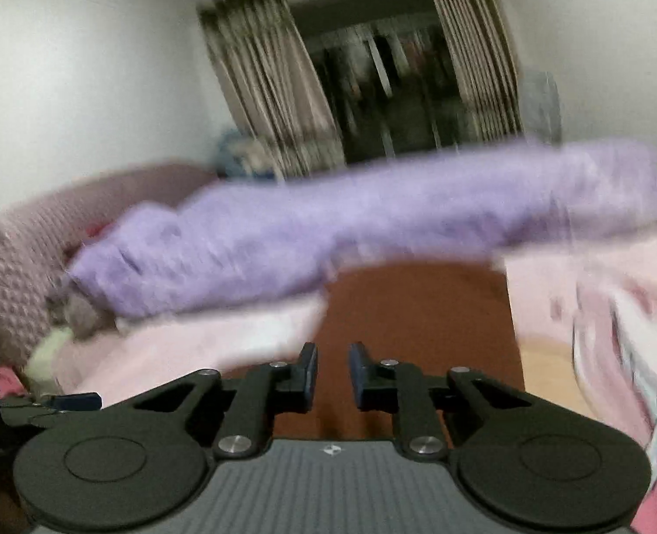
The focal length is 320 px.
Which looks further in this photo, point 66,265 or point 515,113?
point 515,113

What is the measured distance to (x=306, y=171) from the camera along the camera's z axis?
7.661 feet

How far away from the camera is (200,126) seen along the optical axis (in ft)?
7.81

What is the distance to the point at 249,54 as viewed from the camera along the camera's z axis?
2134 mm

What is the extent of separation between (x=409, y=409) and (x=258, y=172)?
243.6 cm

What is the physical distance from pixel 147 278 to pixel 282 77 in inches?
77.92

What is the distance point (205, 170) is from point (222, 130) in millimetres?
698

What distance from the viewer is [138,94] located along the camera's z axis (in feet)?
5.83

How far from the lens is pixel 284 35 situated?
79.75 inches

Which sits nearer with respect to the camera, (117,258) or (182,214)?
(117,258)

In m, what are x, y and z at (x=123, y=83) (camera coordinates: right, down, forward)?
(-1.411, -1.268, 1.640)

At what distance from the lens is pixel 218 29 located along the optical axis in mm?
2135

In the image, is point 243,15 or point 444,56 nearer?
point 243,15

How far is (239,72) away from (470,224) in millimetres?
2454

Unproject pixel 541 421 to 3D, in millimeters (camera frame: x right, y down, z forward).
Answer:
(47, 34, 55)

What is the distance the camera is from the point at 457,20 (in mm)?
1789

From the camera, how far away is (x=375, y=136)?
3.07 meters
